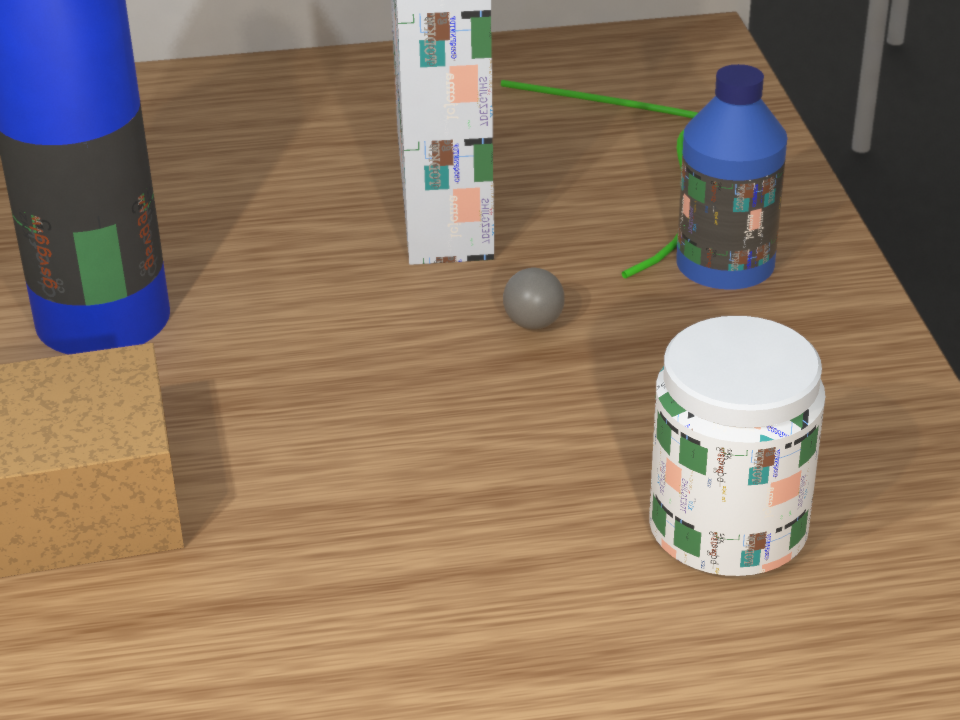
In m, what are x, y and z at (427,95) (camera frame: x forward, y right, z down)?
(1.163, -0.034, -0.169)

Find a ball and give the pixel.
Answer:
(533,298)

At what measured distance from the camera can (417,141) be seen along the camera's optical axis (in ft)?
3.88

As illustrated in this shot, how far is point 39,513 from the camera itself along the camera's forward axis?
0.98m

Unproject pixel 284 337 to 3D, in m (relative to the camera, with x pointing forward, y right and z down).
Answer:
(1.175, -0.126, -0.015)

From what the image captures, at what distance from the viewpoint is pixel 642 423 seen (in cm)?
109.9

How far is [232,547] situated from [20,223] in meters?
0.26

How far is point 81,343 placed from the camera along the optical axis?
115.6 centimetres

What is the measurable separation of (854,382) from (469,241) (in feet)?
0.91

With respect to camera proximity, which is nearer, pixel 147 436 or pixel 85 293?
pixel 147 436

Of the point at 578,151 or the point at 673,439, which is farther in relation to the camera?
the point at 578,151

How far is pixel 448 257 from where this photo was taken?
1.24 meters

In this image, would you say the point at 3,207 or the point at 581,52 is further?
the point at 581,52

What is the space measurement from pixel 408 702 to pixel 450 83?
423 millimetres

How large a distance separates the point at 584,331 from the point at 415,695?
1.079 ft

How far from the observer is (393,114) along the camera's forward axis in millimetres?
1408

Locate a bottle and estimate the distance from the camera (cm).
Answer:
(731, 185), 116.3 cm

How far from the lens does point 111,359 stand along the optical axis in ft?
3.42

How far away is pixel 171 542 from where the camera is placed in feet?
3.32
